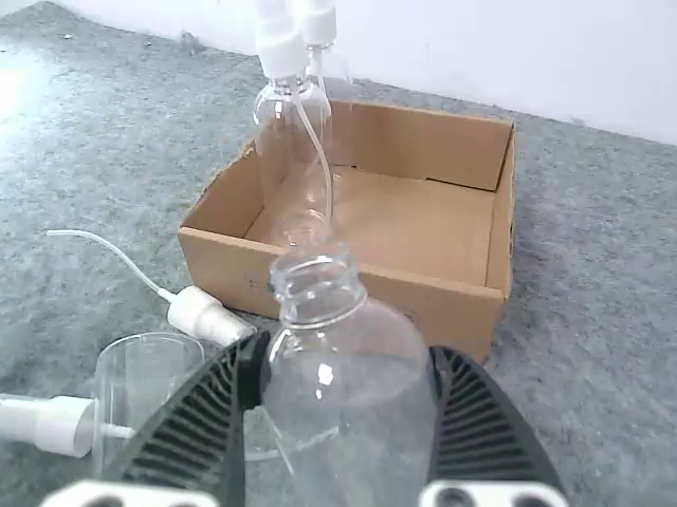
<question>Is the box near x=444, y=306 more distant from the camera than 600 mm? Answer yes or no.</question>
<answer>No</answer>
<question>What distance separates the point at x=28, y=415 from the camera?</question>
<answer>236 mm</answer>
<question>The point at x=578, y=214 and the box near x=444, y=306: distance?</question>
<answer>215 mm</answer>
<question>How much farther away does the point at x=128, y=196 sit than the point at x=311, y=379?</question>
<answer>316 mm</answer>
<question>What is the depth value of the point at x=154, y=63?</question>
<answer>603 mm</answer>
